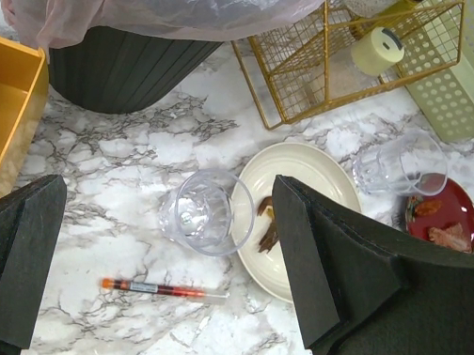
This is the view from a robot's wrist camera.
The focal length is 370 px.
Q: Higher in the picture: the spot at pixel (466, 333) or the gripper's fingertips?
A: the gripper's fingertips
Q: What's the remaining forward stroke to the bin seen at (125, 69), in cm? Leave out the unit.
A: 15
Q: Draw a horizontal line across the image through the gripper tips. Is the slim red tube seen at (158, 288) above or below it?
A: below
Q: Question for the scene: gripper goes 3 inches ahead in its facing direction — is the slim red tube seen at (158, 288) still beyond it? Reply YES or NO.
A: NO
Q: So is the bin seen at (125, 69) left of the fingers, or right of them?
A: left
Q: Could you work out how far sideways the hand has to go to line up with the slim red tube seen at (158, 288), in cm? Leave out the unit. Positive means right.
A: -2
